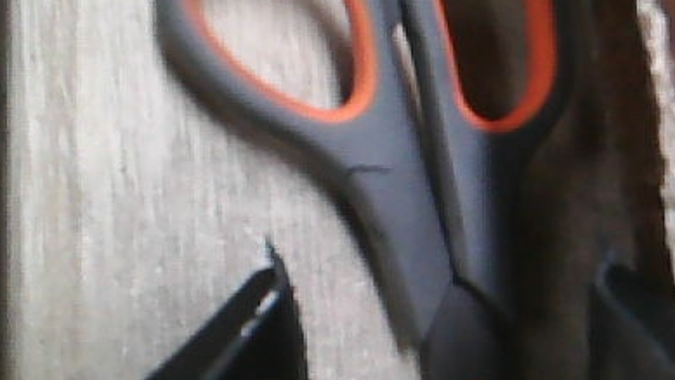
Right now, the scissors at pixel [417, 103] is 2 inches from the gripper tips.
